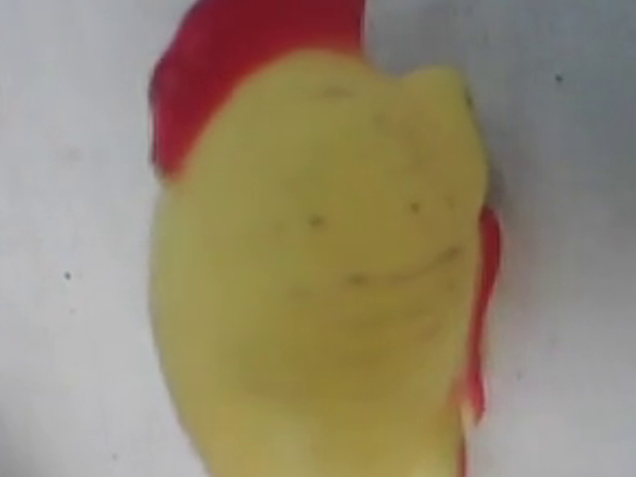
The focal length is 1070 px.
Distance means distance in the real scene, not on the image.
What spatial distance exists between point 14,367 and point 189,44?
97 millimetres

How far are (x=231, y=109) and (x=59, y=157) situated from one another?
7.9 centimetres

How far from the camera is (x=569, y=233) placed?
156 millimetres

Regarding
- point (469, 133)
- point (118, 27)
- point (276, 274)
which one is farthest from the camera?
point (118, 27)

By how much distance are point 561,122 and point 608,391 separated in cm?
3.9

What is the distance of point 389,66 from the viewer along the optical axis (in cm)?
16.6

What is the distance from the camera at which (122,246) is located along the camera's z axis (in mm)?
185

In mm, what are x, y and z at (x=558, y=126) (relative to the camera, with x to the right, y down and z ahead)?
(35, -16, 156)

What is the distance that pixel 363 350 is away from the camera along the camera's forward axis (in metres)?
0.118

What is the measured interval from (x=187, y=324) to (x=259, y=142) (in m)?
0.022

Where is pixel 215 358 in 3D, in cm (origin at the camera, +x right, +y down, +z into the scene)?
(-1.1, 1.4, 11.9)

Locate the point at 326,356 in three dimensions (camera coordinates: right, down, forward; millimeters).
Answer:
(1, 13, 117)

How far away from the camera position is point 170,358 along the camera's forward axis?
0.125 meters

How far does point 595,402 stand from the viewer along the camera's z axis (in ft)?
0.508

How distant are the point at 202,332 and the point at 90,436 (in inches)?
3.12

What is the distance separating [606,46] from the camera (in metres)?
0.153

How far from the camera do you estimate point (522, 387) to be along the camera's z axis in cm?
15.9

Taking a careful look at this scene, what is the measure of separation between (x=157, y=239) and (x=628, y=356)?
71 millimetres

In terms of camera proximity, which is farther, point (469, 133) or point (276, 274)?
point (469, 133)

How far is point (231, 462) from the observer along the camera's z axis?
0.405ft

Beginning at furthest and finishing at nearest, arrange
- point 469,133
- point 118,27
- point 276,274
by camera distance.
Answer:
1. point 118,27
2. point 469,133
3. point 276,274

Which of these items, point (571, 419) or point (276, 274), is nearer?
point (276, 274)
